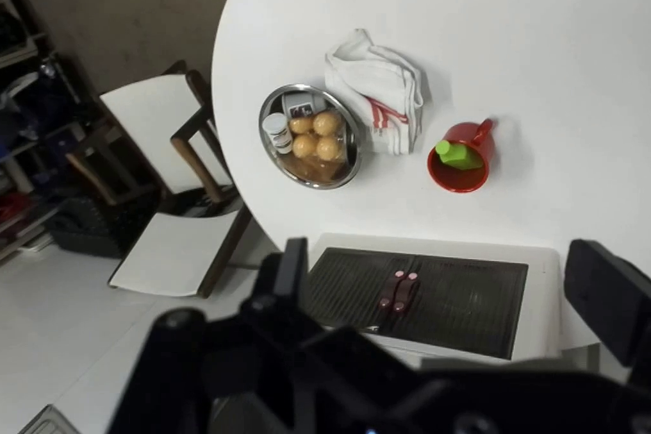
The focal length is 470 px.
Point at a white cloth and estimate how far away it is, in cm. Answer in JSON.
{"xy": [384, 81], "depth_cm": 71.5}
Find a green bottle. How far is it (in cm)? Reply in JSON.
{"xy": [461, 155], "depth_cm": 71.1}
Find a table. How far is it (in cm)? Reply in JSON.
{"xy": [576, 101], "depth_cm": 67.9}
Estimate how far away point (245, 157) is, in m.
1.018
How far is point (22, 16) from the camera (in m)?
2.166
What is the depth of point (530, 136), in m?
0.735
